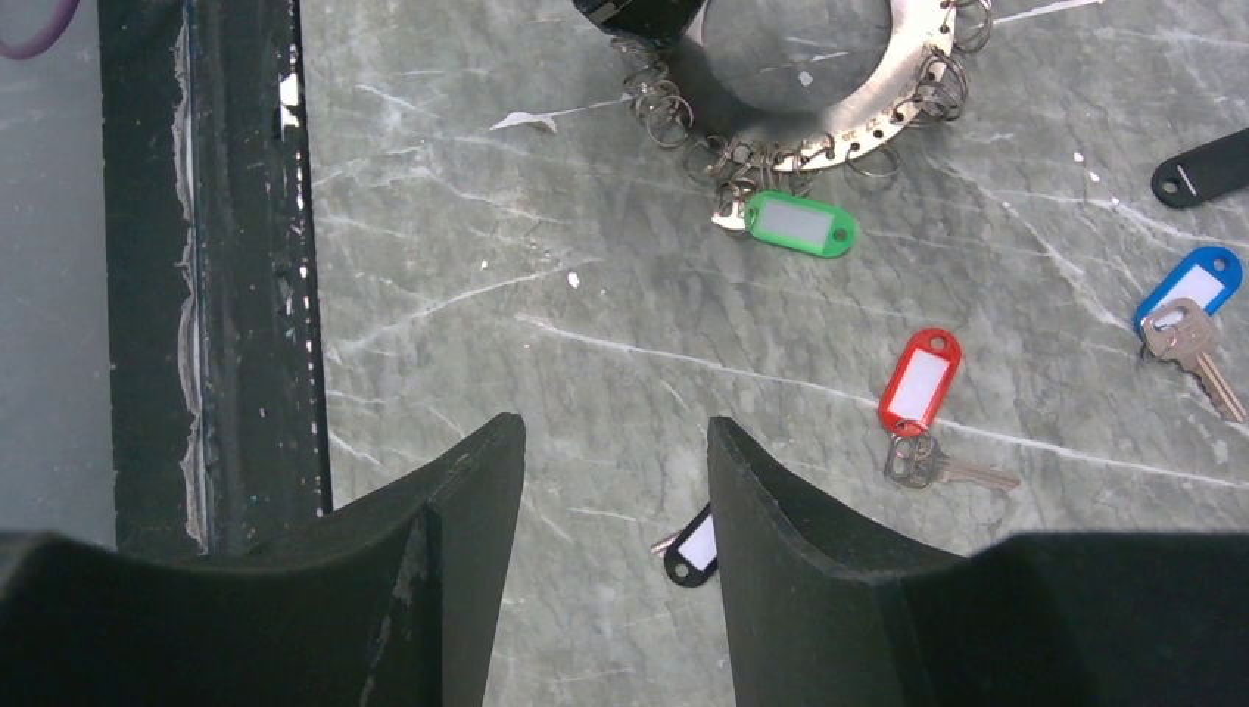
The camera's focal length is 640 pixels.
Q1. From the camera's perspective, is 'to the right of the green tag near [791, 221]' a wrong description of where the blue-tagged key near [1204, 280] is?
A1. No

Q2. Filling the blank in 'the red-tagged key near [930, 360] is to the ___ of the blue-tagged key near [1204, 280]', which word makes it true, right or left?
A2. Left

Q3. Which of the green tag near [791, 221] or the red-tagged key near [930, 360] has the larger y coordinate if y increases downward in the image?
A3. The red-tagged key

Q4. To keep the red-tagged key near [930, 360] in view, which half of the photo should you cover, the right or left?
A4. Left

